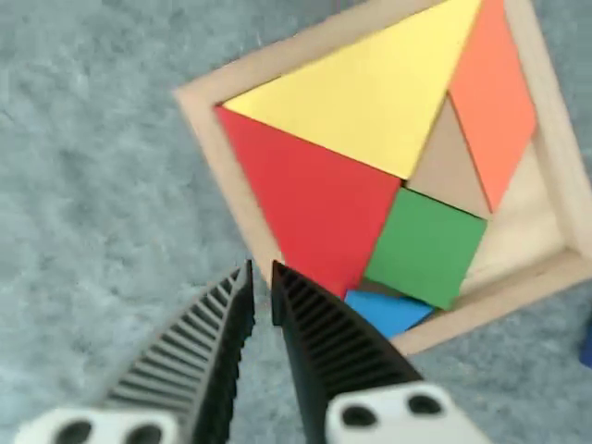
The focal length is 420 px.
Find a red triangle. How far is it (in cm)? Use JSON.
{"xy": [314, 203], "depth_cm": 14.3}
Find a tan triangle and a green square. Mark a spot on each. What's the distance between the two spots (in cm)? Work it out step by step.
Tan triangle: pixel (449, 163), depth ≈ 14.3 cm
Green square: pixel (426, 243), depth ≈ 14.6 cm
Gap across the image ≈ 2.8 cm
Depth gap = 14.6 - 14.3 = 0.3 cm
Total distance = sqrt(gap across the image^2 + depth gap^2) = sqrt(2.8^2 + 0.3^2) = 2.8 cm
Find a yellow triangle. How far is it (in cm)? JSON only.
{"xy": [370, 92], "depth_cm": 13.7}
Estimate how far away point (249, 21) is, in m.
0.138
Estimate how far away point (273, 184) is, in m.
0.141
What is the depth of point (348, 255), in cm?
14.8
